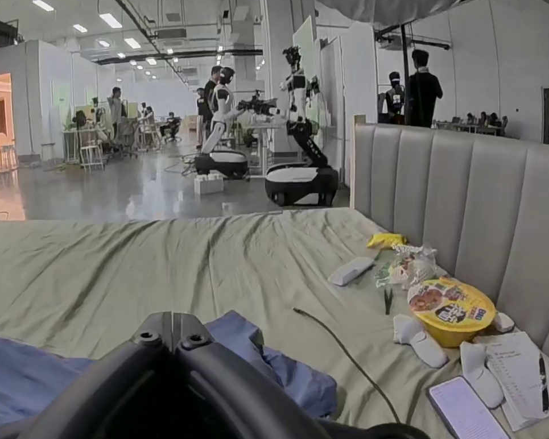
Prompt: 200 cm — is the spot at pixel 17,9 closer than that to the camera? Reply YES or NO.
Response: NO

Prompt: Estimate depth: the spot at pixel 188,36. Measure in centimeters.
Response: 702.9 cm

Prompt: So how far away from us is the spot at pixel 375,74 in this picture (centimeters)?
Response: 256.8 cm

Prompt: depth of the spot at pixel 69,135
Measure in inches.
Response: 219.7 in

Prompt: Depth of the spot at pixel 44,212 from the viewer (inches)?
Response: 110.9 in

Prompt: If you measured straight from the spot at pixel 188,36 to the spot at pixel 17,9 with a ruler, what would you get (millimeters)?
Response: 4398 mm

